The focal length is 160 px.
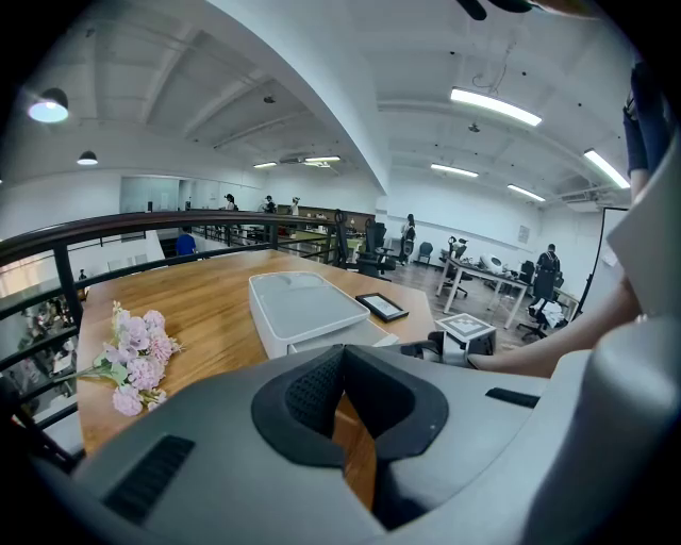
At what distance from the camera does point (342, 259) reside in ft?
6.579

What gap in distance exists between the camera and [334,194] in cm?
545.9

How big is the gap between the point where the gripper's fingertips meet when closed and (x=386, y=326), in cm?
36.6

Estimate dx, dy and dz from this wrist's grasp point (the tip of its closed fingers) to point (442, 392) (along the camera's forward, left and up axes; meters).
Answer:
(-0.059, -0.032, 0.004)

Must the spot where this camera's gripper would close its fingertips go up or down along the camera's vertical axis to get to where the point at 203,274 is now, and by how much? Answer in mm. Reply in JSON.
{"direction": "up", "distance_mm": 41}

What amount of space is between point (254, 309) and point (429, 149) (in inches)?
210.77

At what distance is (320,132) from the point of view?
11.188 feet

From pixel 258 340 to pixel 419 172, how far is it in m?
6.121

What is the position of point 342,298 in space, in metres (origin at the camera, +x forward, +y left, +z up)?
(0.378, 0.005, -0.065)

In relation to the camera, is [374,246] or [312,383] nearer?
[312,383]

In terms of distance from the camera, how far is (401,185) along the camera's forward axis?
16.070 ft

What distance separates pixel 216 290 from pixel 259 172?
6942 mm

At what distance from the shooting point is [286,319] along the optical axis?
265 millimetres

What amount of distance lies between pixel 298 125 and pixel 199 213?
13.450 feet

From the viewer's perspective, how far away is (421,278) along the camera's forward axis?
3821 mm

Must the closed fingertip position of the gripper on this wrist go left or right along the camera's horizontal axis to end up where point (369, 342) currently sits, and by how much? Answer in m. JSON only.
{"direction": "right", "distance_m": 0.042}

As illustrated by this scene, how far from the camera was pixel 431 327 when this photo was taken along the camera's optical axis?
46.3 centimetres

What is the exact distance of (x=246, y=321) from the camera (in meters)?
0.350

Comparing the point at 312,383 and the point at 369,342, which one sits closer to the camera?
the point at 312,383

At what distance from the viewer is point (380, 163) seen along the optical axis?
3421 mm

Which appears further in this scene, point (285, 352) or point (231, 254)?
point (231, 254)

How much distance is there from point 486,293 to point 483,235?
219.5 cm

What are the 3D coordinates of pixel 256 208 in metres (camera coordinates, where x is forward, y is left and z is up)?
(5.526, 3.350, 2.428)

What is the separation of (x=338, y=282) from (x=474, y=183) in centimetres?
623.0

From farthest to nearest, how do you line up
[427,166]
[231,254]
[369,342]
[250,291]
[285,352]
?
[427,166] → [231,254] → [250,291] → [369,342] → [285,352]

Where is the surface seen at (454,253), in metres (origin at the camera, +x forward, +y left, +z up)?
(2.671, -2.075, 0.324)

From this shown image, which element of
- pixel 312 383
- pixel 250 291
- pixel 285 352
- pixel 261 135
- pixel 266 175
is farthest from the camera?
pixel 266 175
